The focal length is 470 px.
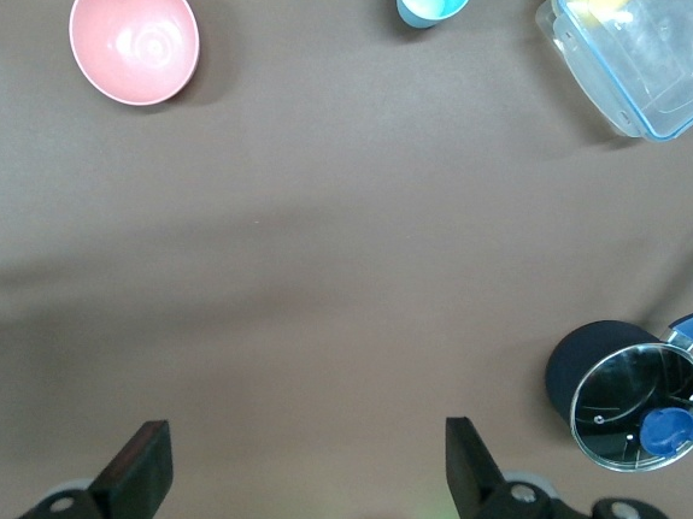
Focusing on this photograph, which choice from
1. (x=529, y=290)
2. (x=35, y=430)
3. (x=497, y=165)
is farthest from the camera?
(x=35, y=430)

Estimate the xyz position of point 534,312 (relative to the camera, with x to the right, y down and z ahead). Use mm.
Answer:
(244, 69, 607)

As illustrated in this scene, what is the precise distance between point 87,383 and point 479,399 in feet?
1.748

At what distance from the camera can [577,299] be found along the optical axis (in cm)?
60.3

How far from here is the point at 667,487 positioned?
0.676 m

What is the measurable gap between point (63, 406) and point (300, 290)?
0.371 metres

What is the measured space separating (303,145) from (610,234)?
0.397 metres

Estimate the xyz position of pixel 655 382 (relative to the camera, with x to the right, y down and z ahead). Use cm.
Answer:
(38.5, 15.3, 58.2)

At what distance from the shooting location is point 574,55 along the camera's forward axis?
49.7 cm

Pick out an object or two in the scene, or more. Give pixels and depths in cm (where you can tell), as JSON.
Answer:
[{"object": "black pot", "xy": [633, 404], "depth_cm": 59.3}, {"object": "pink bowl", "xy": [134, 35], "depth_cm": 51.0}, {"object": "clear container", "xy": [640, 39]}]

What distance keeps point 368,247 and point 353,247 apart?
18mm

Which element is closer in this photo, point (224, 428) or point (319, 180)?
point (319, 180)

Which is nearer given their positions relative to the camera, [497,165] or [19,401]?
[497,165]

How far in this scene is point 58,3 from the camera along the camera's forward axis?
20.14 inches

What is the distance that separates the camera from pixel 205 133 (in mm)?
548

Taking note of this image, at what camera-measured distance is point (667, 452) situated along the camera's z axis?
0.515 m

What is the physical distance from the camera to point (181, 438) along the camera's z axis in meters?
0.648

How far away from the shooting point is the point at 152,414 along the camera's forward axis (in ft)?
2.094
